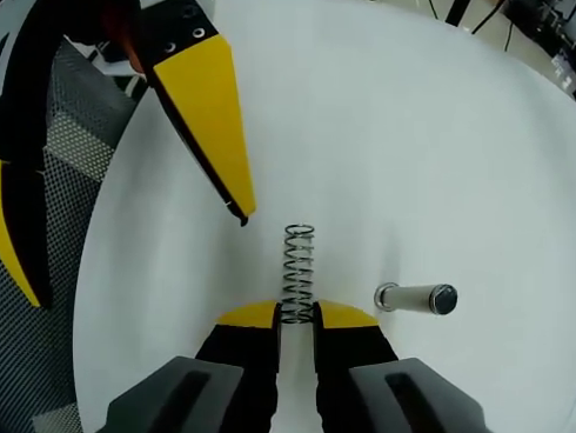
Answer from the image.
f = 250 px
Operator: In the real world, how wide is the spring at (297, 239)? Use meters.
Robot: Close to 0.015 meters.
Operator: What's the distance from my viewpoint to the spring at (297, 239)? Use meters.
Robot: 0.135 meters.
